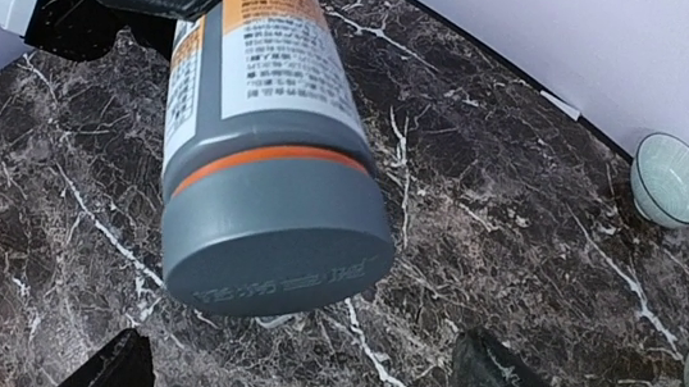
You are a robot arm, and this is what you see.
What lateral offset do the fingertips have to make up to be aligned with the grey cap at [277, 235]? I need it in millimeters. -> 5 mm left
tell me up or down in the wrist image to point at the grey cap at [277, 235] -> up
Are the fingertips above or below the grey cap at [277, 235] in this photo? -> below
